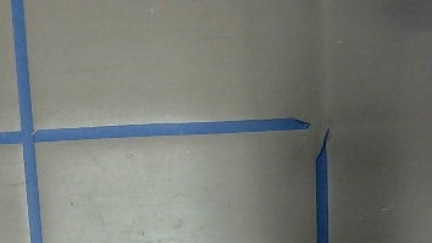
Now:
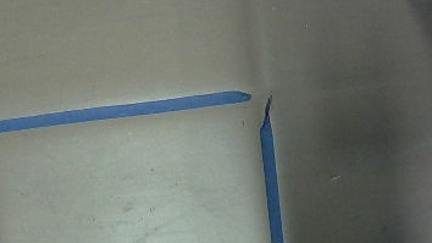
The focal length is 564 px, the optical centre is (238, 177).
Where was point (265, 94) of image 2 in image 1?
[324, 124]
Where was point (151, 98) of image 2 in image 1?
[212, 118]
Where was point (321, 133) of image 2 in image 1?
[375, 166]
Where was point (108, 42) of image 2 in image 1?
[173, 60]
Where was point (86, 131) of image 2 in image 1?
[142, 146]
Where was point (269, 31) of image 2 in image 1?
[333, 62]
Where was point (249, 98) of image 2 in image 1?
[308, 126]
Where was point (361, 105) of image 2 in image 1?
[416, 142]
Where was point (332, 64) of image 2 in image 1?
[391, 99]
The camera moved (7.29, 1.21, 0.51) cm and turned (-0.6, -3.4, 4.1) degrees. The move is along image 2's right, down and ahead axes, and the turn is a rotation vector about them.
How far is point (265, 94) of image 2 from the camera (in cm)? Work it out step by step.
In image 1: (324, 124)
Lens distortion: small
With the camera's turn undone = (324, 124) rotated by (0.6, 3.4, -4.1) degrees = (354, 110)
Parallax in x = 354 − 265 = 89 px
Pixels from centre = 354 − 238 = 116 px
Depth = (focal length × move right − pixels from centre × move ahead) / parallax = (564 × 7.29 − 116 × 0.51) / 89 = (4111.56 − 59.16) / 89 = 4052.4 / 89 = 45.5 cm
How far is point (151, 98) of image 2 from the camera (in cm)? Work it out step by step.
In image 1: (212, 118)
Lens distortion: small
With the camera's turn undone = (212, 118) rotated by (0.6, 3.4, -4.1) degrees = (241, 113)
Parallax in x = 241 − 151 = 90 px
Pixels from centre = 241 − 238 = 3 px
Depth = (focal length × move right − pixels from centre × move ahead) / parallax = (564 × 7.29 − 3 × 0.51) / 90 = (4111.56 − 1.53) / 90 = 4110.03 / 90 = 45.7 cm
